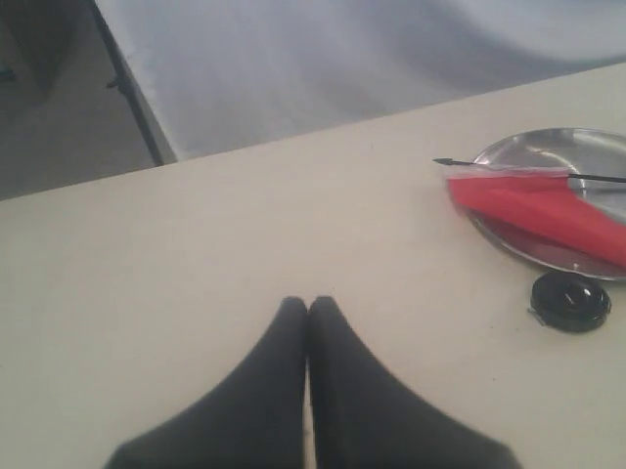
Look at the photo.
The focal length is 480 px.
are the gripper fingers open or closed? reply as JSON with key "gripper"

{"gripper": "closed"}

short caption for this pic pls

Gripper over a mostly bare pale table

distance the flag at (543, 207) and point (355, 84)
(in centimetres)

69.3

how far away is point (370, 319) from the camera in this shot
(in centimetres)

46.6

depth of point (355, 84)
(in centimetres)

112.1

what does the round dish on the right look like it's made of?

It looks like shiny silver metal, probably steel.

